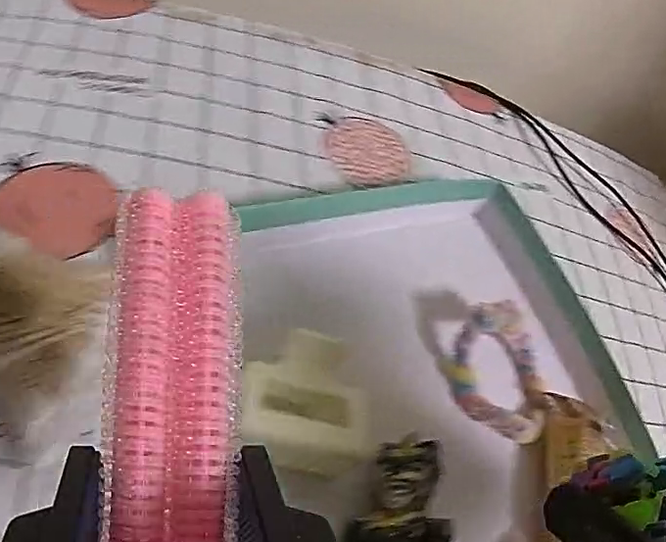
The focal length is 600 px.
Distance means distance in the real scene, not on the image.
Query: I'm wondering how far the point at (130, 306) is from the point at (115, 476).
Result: 3.2 cm
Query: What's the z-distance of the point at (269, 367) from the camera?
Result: 23.2 cm
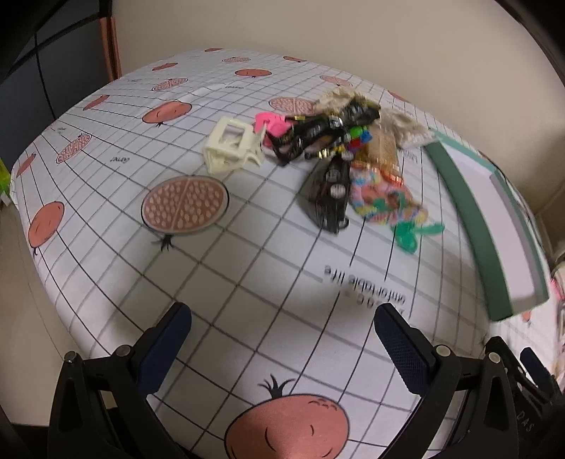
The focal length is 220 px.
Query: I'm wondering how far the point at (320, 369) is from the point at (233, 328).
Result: 5.6 cm
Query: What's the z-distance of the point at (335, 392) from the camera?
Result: 10.2 cm
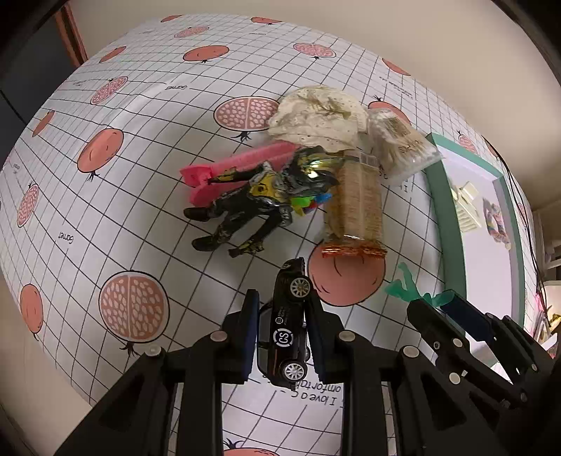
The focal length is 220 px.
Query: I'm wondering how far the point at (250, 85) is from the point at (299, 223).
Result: 18.2 cm
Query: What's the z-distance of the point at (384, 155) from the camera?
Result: 17.7 cm
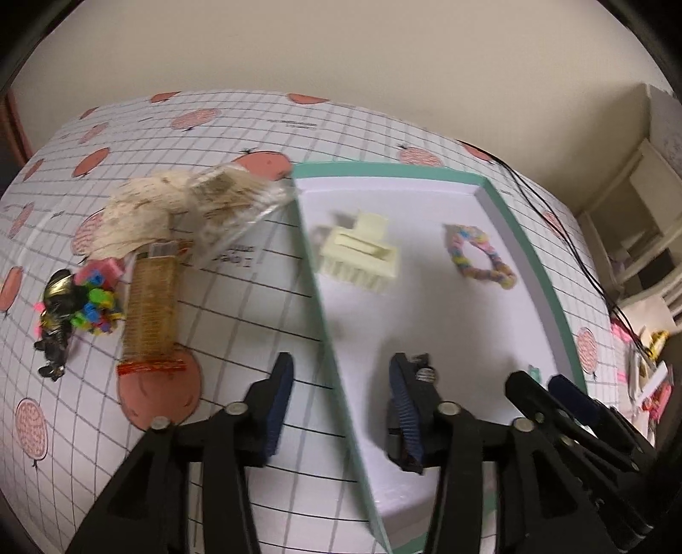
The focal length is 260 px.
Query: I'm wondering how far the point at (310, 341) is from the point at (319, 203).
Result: 12.1 cm
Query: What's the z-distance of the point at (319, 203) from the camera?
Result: 22.1 cm
